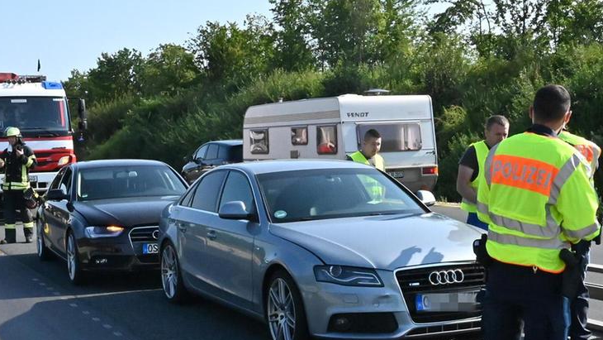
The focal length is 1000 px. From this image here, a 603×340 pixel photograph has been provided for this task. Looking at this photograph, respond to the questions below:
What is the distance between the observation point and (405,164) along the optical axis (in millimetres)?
21882

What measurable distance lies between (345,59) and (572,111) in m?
22.5

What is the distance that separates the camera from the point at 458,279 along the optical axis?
6.90 metres

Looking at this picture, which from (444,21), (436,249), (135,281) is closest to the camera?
(436,249)

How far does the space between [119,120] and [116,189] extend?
181ft

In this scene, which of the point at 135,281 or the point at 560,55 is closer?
the point at 135,281

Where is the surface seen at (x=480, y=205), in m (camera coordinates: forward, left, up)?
(6.23, -1.10, -0.22)

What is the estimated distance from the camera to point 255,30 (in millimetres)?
66134

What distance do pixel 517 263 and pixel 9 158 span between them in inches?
483

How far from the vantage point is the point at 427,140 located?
2223 centimetres

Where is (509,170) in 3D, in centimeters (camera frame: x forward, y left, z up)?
(473, -97, 0)

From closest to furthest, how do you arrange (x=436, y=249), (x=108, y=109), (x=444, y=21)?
(x=436, y=249)
(x=444, y=21)
(x=108, y=109)

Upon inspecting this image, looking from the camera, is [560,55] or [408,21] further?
[408,21]

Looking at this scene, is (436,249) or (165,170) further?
(165,170)

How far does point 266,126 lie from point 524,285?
840 inches

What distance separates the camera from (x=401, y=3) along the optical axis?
52.5 meters

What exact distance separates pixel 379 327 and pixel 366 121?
15309 millimetres

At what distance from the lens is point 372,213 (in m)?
8.11

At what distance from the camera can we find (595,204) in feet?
15.2

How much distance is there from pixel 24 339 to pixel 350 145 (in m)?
14.1

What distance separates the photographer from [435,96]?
35094mm

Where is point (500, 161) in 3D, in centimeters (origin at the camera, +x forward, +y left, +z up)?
(479, -94, 4)

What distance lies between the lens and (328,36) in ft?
167
